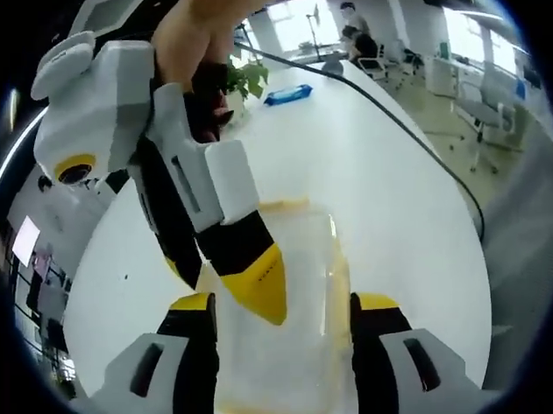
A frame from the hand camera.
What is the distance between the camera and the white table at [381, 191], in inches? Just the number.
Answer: 8.9
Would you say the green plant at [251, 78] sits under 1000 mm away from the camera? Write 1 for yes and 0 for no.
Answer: 1
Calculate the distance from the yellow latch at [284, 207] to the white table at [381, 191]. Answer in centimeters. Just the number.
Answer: 14.0
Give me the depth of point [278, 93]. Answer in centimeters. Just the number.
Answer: 63.1
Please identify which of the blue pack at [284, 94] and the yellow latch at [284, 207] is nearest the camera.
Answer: yellow latch
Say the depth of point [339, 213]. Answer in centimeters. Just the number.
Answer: 22.7
